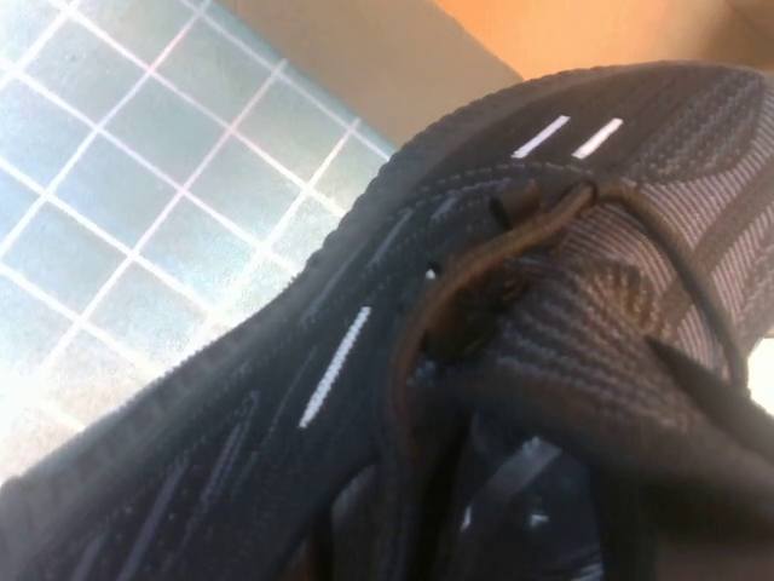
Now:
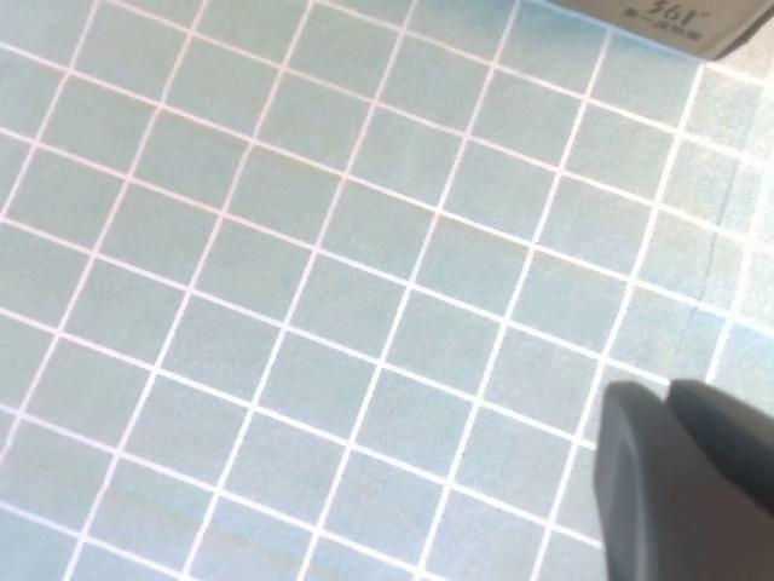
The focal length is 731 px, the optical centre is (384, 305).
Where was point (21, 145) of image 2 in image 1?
out of view
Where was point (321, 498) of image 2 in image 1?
out of view
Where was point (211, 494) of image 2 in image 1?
out of view
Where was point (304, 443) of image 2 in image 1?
out of view
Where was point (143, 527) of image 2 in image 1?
out of view
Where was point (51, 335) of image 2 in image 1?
out of view
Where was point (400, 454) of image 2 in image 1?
out of view
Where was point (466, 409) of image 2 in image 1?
out of view
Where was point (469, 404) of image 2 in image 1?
out of view
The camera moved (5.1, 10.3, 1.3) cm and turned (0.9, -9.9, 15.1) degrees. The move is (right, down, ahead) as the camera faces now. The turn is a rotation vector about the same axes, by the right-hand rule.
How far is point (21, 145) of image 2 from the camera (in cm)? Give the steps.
Same point in image 1: out of view, so can't triangulate
Depth ≈ 36.0 cm
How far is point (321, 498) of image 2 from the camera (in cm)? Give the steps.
Same point in image 1: out of view, so can't triangulate
Depth ≈ 33.5 cm
